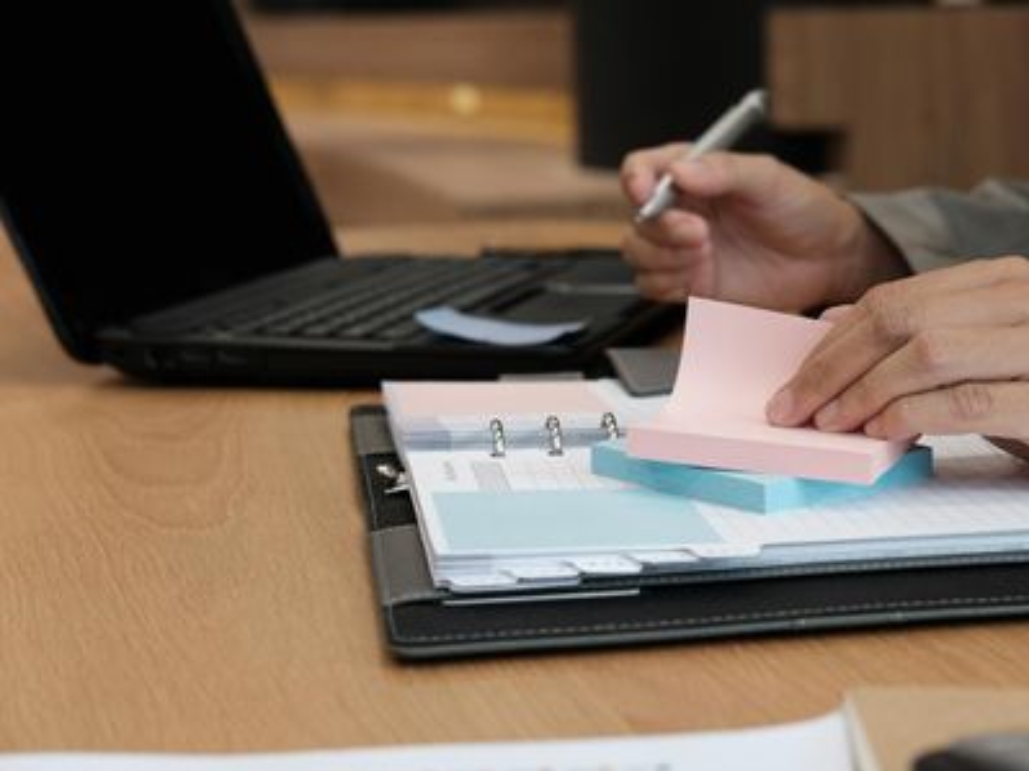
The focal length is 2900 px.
> How far off is the blue sticky note near (749,480) from whoever took this picture in centimeters? Leave out the unit.
78.0
> Depth of the black leather folder from the viewer in centimeters? Leave out the unit.
74.1
> Distance from the blue sticky note near (749,480) to the laptop keyboard near (357,297) in centimeters? Leave out the unit.
40.0
> I'd like the distance from the camera to the laptop keyboard. Measure in centimeters. Leave out the unit.
114.7
